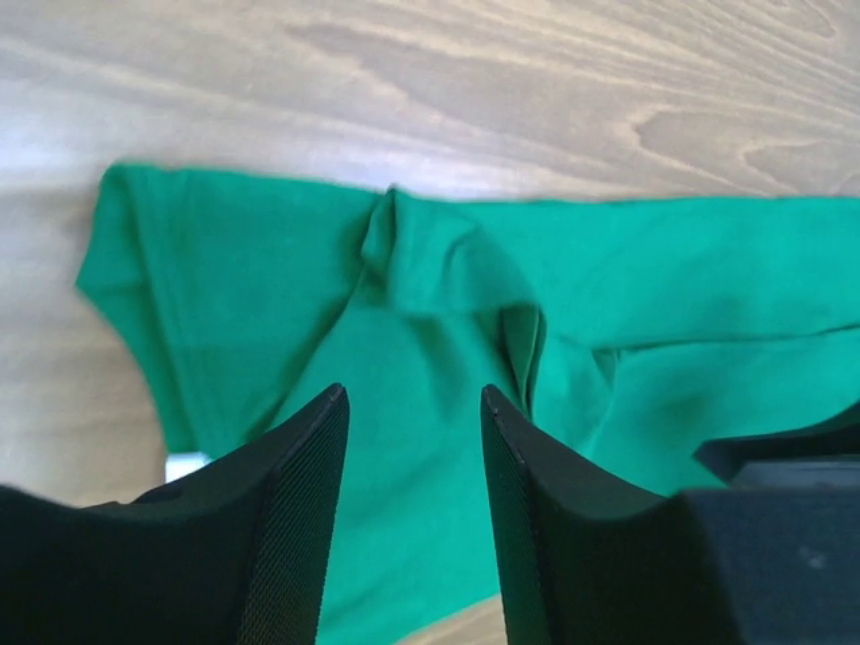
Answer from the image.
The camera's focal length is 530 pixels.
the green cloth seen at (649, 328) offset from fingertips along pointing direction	119 mm
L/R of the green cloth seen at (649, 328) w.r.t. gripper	right
